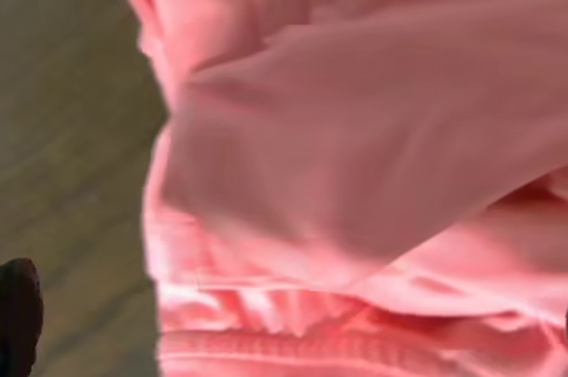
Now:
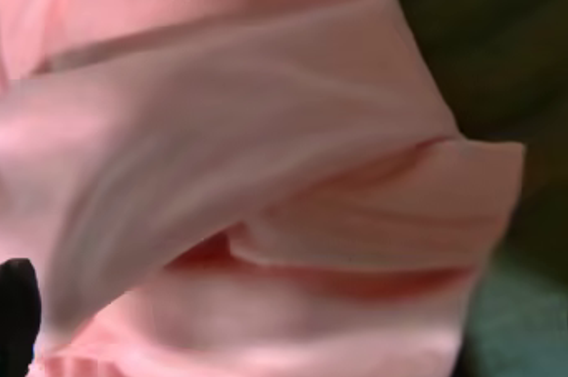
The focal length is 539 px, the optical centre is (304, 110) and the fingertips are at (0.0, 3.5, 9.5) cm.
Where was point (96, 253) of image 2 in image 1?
[428, 189]
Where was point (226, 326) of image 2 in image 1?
[525, 256]
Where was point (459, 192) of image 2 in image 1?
out of view
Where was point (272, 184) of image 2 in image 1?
out of view
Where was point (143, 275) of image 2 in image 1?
[469, 210]
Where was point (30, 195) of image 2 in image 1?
[338, 136]
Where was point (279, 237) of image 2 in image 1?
out of view
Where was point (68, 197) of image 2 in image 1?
[383, 139]
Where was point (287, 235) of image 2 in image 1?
out of view
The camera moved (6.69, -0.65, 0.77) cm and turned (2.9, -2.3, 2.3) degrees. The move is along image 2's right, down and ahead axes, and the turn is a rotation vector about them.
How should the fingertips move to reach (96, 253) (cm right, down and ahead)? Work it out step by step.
Match in image 1: (428, 189)
Lens distortion: small
With the camera's turn undone = (428, 189) rotated by (-2.9, 2.3, -2.3) degrees = (456, 212)
Disparity in x = 456 - 96 = 360 px
Pixels from centre = 456 - 304 = 152 px
Depth = (focal length * move right - pixels from centre * move ahead) / disparity = (539 * 6.69 - 152 * 0.77) / 360 = (3605.91 - 117.04) / 360 = 3488.87 / 360 = 9.7 cm
Right of the camera = (x - centre x) * depth / focal length = (96 - 304) * 9.7 / 539 = -3.7 cm
Down from the camera = (y - centre y) * depth / focal length = (253 - 110) * 9.7 / 539 = 2.6 cm
From the fingertips = (right, down, depth) - fingertips = (-3.7, 2.6, 9.7) - (0.0, 3.5, 9.5) = (-3.7, -0.9, 0.2) cm
Between the fingers? maybe
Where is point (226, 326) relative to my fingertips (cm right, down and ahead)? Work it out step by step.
Match in image 1: (525, 256)
Lens distortion: small
With the camera's turn undone = (525, 256) rotated by (-2.9, 2.3, -2.3) degrees = (561, 279)
Disparity in x = 561 - 226 = 335 px
Pixels from centre = 561 - 304 = 257 px
Depth = (focal length * move right - pixels from centre * move ahead) / disparity = (539 * 6.69 - 257 * 0.77) / 335 = (3605.91 - 197.89) / 335 = 3408.02 / 335 = 10.2 cm
Right of the camera = (x - centre x) * depth / focal length = (226 - 304) * 10.2 / 539 = -1.5 cm
Down from the camera = (y - centre y) * depth / focal length = (326 - 110) * 10.2 / 539 = 4.1 cm
From the fingertips = (right, down, depth) - fingertips = (-1.5, 4.1, 10.2) - (0.0, 3.5, 9.5) = (-1.5, 0.6, 0.7) cm
Between the fingers? yes
